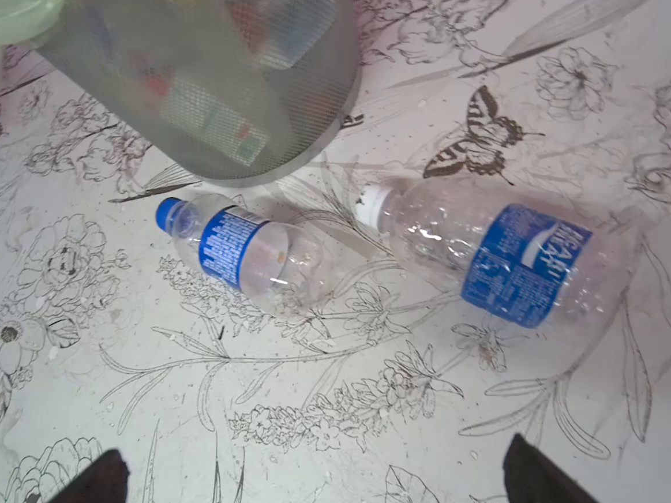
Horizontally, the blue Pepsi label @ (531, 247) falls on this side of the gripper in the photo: right
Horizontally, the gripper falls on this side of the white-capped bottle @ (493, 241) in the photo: left
